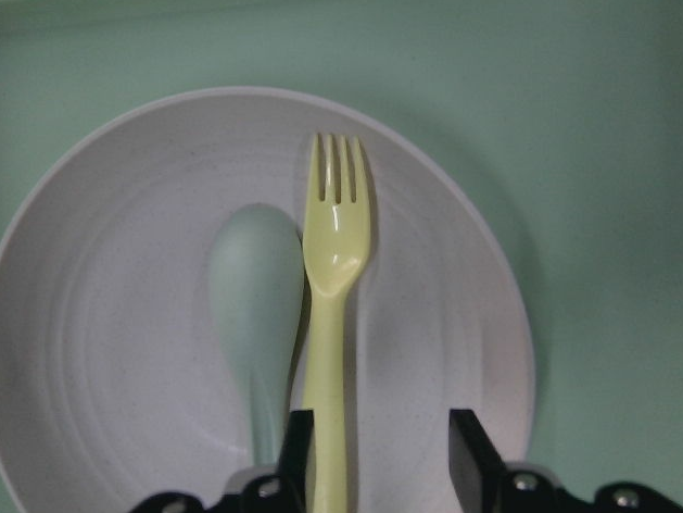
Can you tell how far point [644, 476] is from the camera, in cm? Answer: It's 18.3cm away.
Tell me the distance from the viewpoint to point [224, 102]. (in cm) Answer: The camera is 16.9cm from point [224, 102].
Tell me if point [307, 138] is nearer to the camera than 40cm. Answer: Yes
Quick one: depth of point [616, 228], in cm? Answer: Approximately 17.9cm.
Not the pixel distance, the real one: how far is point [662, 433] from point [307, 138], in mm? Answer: They're about 166mm apart.
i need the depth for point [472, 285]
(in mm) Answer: I'd estimate 173mm.
